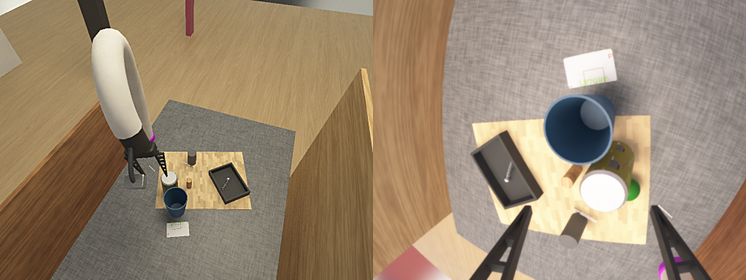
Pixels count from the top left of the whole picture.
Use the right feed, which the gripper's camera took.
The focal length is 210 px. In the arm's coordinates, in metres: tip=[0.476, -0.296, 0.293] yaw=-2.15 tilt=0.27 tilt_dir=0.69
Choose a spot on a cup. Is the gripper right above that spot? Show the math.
Cup: pixel (580, 127)
Spot straight below the gripper: (629, 116)
Gap right in the picture ≈ -0.080 m
Gap up in the picture ≈ -0.019 m
Picture right, in the arm's axes = (cos(yaw), sin(yaw)) = (cos(-2.15), sin(-2.15)) = (-0.547, -0.837)
Picture up, in the arm's axes = (-sin(yaw), cos(yaw)) = (0.837, -0.547)
Move = gap right · picture right + gap up · picture up = -0.080 · (-0.547, -0.837) + (-0.019) · (0.837, -0.547) = (0.028, 0.077) m
New position = tip + move = (0.476, -0.296) + (0.028, 0.077) = (0.504, -0.219) m
Distance to move = √(0.028² + 0.077²) = 0.082 m
Lined up (within 0.02 m)? 0.082 ≥ 0.02, so no
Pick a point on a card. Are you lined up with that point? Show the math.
Card: pixel (590, 69)
Spot straight below the gripper: (629, 116)
Gap right in the picture ≈ -0.068 m
Gap up in the picture ≈ 0.078 m
Picture right, in the arm's axes = (cos(yaw), sin(yaw)) = (cos(-2.15), sin(-2.15)) = (-0.547, -0.837)
Picture up, in the arm's axes = (-sin(yaw), cos(yaw)) = (0.837, -0.547)
Move = gap right · picture right + gap up · picture up = -0.068 · (-0.547, -0.837) + 0.078 · (0.837, -0.547) = (0.102, 0.014) m
New position = tip + move = (0.476, -0.296) + (0.102, 0.014) = (0.578, -0.282) m
Distance to move = √(0.102² + 0.014²) = 0.103 m
Lined up (within 0.02 m)? 0.103 ≥ 0.02, so no
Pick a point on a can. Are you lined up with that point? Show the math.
Can: pixel (608, 179)
Spot straight below the gripper: (629, 116)
Gap right in the picture ≈ -0.013 m
Gap up in the picture ≈ -0.054 m
Picture right, in the arm's axes = (cos(yaw), sin(yaw)) = (cos(-2.15), sin(-2.15)) = (-0.547, -0.837)
Picture up, in the arm's axes = (-sin(yaw), cos(yaw)) = (0.837, -0.547)
Move = gap right · picture right + gap up · picture up = -0.013 · (-0.547, -0.837) + (-0.054) · (0.837, -0.547) = (-0.038, 0.040) m
New position = tip + move = (0.476, -0.296) + (-0.038, 0.040) = (0.438, -0.256) m
Distance to move = √((-0.038)² + 0.040²) = 0.055 m
Lined up (within 0.02 m)? 0.055 ≥ 0.02, so no
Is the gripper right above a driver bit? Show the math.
Driver bit: pixel (665, 210)
Spot straight below the gripper: (629, 116)
Gap right in the picture ≈ 0.085 m
Gap up in the picture ≈ -0.183 m
Picture right, in the arm's axes = (cos(yaw), sin(yaw)) = (cos(-2.15), sin(-2.15)) = (-0.547, -0.837)
Picture up, in the arm's axes = (-sin(yaw), cos(yaw)) = (0.837, -0.547)
Move = gap right · picture right + gap up · picture up = 0.085 · (-0.547, -0.837) + (-0.183) · (0.837, -0.547) = (-0.200, 0.029) m
New position = tip + move = (0.476, -0.296) + (-0.200, 0.029) = (0.276, -0.267) m
Distance to move = √((-0.200)² + 0.029²) = 0.202 m
Lined up (within 0.02 m)? 0.202 ≥ 0.02, so no
